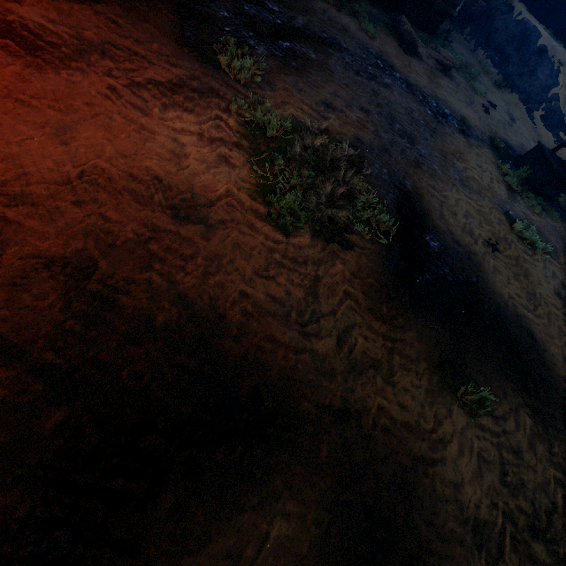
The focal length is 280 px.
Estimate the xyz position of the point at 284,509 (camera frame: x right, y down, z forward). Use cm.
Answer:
(1, 190, 237)

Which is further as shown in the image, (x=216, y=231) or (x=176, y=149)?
(x=176, y=149)

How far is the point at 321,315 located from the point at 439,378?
188 cm

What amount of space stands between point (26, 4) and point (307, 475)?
6170 mm

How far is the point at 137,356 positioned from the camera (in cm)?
238

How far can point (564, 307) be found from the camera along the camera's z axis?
263 inches

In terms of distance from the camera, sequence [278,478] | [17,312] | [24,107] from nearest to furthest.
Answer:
[17,312]
[278,478]
[24,107]

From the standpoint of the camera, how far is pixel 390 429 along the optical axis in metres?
3.11

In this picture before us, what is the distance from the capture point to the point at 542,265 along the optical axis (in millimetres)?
7055

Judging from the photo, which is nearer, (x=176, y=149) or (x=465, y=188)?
(x=176, y=149)

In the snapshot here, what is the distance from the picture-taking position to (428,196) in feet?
19.3

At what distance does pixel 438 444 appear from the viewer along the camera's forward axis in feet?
10.9

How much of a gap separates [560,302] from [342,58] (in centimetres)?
798

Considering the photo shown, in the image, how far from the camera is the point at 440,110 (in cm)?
910

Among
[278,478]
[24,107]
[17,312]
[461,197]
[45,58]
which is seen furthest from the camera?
[461,197]

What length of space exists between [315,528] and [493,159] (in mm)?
11509

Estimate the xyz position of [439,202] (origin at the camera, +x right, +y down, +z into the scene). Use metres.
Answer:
(3.29, -1.68, 5.96)

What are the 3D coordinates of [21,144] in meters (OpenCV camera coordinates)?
(-2.49, -1.32, 2.69)

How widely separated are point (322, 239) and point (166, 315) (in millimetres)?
2303

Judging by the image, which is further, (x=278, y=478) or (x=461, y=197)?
(x=461, y=197)

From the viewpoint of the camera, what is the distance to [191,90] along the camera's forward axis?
4094 millimetres

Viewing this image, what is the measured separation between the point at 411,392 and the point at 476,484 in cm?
123

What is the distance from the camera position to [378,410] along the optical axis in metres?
3.16
